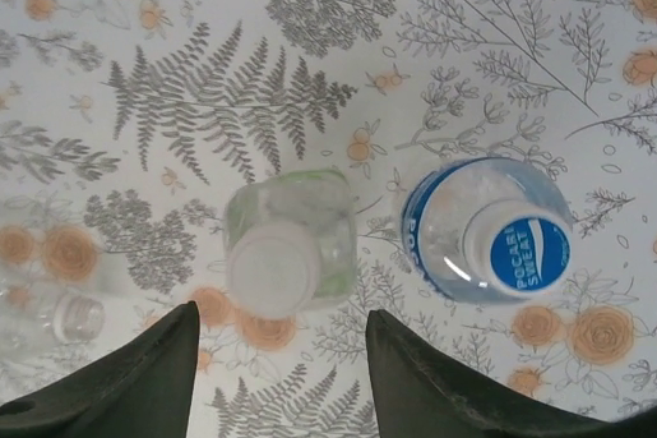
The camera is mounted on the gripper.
1. After the white cap at column 276, row 271 and the blue-label bottle at column 477, row 231 trade places, the white cap at column 276, row 271 ends up on which side of where it started in the image, left or right? Return JSON.
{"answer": "right"}
2. If a scanner read the photo column by column starting from the right, which would it reach first: the blue-label bottle at column 477, row 231 or the white cap at column 276, row 271? Return JSON.
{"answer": "the blue-label bottle"}
